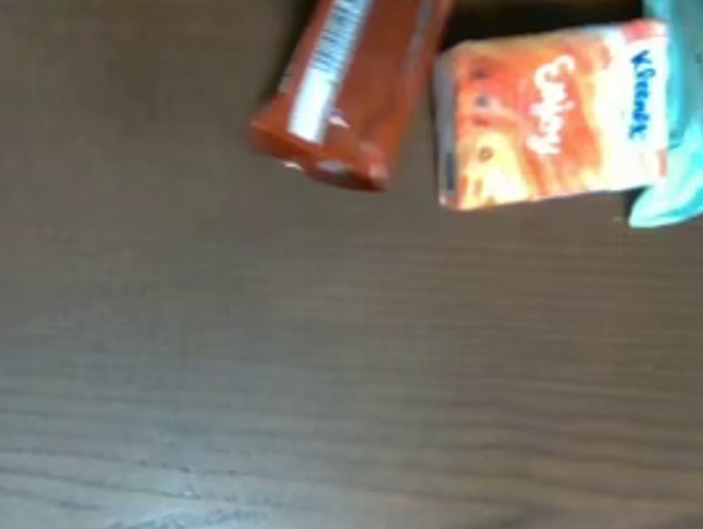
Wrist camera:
### Suppose the orange tissue pack is dragged straight away from the red-orange snack bar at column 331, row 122. Which way does it move in the camera's view, right or left?
right

### If I drag the red-orange snack bar straight toward the orange tissue pack, which way does it move in the image, left or right?
right

